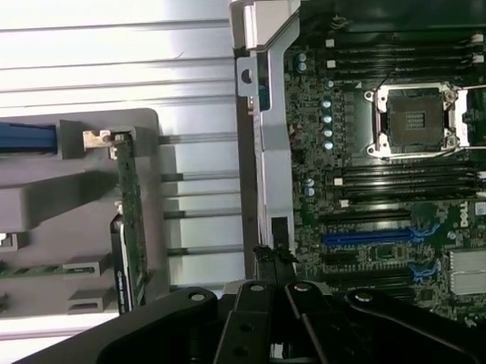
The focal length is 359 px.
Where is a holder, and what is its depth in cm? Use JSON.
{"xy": [48, 200], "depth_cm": 25.8}
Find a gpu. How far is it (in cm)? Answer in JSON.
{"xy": [130, 209], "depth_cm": 30.6}
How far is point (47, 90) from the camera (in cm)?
36.9
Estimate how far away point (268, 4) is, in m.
0.209
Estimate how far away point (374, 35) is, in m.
0.356
